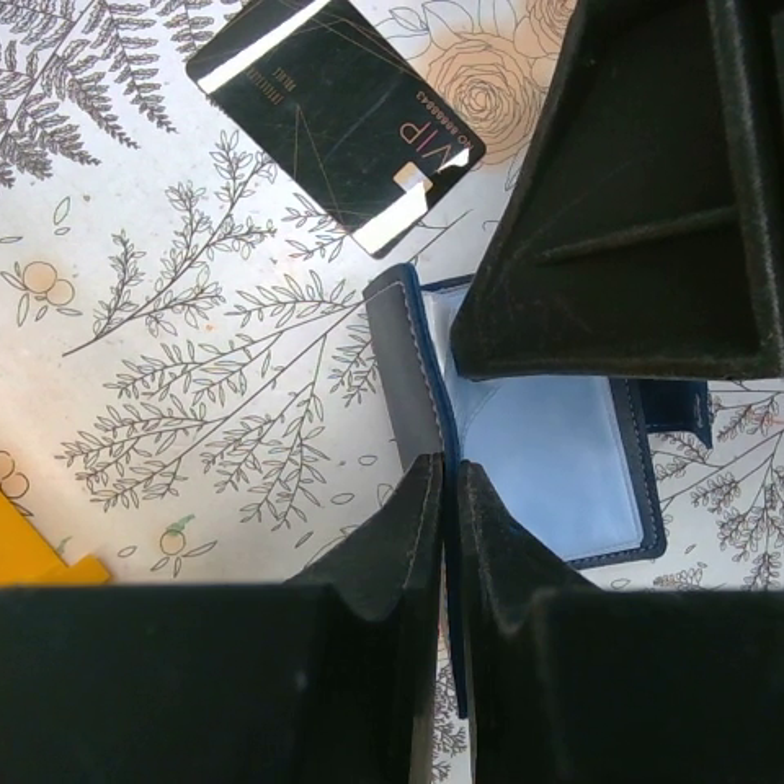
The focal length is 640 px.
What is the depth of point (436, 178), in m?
0.21
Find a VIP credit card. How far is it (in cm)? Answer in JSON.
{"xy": [301, 72], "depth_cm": 20.5}
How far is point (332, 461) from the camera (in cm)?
21.5
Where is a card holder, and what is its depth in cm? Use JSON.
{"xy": [559, 441], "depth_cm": 20.8}
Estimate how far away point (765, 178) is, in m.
0.09
